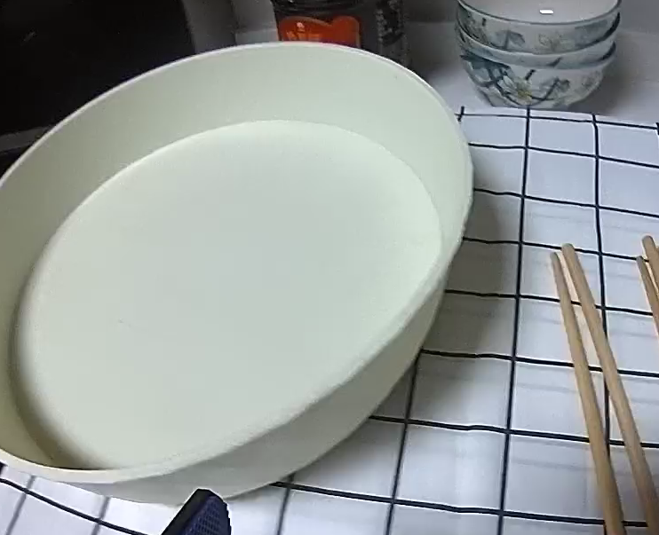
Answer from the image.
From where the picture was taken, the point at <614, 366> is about nine inches away.
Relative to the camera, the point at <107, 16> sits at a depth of sixteen inches.
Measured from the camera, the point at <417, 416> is nine inches away.
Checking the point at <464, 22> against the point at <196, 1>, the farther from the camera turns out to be the point at <196, 1>.
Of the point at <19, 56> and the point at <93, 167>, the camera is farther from the point at <19, 56>.
